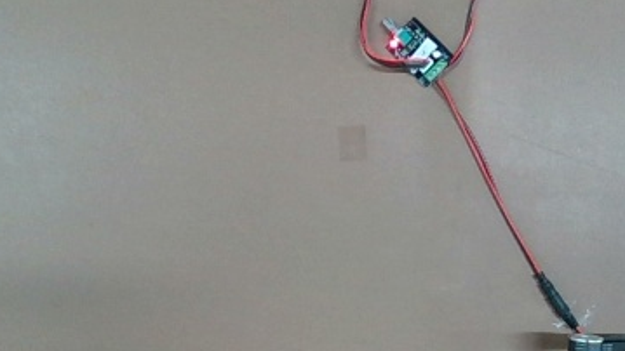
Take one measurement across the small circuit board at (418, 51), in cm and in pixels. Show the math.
Actual span ≈ 6.6 cm
Edges: (386, 19), (441, 74)
Span in pixels = √((441 - 386)² + (74 - 19)²) = 78 px
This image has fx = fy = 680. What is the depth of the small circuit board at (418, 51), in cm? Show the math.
Depth = focal length · actual span / span in pixels = 680 · 6.6 / 78 = 57.5 cm
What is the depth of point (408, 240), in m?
0.595
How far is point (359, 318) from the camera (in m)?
0.602
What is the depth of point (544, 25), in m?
0.576
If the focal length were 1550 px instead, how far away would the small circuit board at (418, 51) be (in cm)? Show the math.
Depth = focal length · actual span / span in pixels = 1550 · 6.6 / 78 = 131.2 cm
